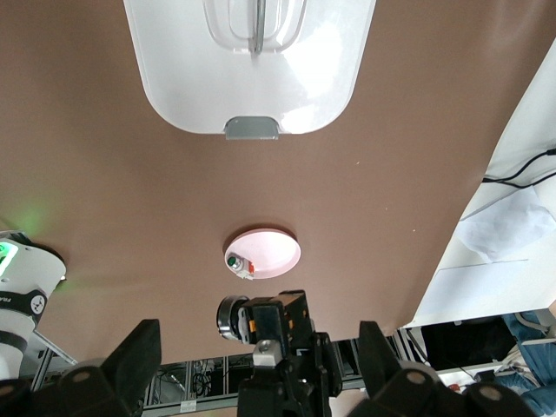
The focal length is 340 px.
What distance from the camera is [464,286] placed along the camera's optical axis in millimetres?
1088

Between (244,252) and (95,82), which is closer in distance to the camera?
(95,82)

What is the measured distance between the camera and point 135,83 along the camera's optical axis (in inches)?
19.55

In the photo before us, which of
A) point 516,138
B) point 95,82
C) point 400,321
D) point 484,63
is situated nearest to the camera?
point 95,82

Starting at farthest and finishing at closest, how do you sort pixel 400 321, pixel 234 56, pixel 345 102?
pixel 400 321
pixel 345 102
pixel 234 56

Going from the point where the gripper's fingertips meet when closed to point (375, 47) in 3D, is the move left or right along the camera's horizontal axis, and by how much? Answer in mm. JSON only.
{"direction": "right", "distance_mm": 153}

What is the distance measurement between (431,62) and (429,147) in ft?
0.569

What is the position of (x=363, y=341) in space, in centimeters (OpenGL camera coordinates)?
(3.5, -5.5, -14.1)

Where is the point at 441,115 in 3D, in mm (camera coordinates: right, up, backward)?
(290, 175, -603)

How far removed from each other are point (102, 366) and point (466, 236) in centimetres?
94.4

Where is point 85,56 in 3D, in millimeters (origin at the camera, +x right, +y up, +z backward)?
(-270, 216, -461)

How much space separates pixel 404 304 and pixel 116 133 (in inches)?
38.63

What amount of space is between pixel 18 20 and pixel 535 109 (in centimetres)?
83.0

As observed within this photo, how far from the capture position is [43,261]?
2.312ft

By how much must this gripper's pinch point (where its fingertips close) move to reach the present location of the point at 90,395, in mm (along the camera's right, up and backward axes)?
(-43, 11, 70)

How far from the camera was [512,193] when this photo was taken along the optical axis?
78.2 centimetres

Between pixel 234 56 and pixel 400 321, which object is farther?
pixel 400 321

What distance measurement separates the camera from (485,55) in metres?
0.533

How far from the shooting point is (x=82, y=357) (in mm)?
1104

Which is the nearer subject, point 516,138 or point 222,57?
point 222,57

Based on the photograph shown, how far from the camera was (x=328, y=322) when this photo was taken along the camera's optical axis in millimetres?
1135

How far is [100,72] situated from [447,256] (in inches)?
36.65

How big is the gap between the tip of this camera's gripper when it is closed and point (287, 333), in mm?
189

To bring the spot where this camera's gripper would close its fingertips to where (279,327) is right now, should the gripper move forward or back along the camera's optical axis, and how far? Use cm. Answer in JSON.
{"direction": "forward", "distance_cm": 17.0}

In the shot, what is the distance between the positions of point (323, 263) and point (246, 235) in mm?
245

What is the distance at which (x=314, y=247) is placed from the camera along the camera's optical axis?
0.830 m

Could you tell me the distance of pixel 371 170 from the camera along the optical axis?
26.60 inches
